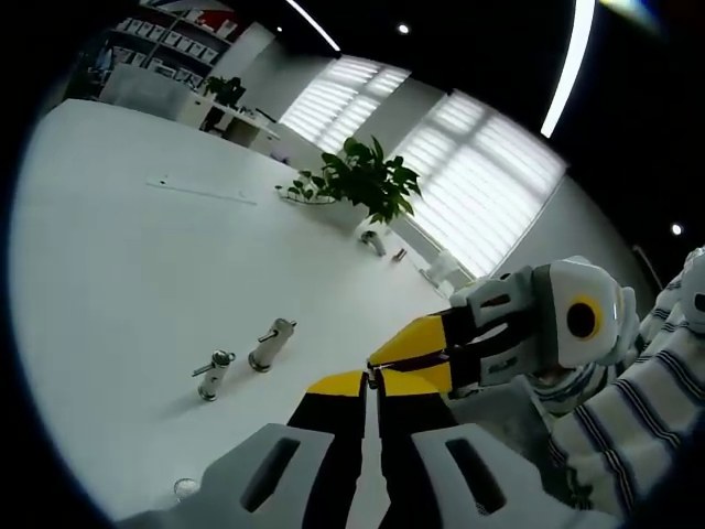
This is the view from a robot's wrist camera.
the spot at pixel (365, 245) range from camera (m): 0.918
the spot at pixel (332, 389) distance from lens (m): 0.090
far object the spot at pixel (195, 341) vs the spot at pixel (325, 120): spot at pixel (325, 120)
the spot at pixel (339, 165) camera depth (m): 0.743
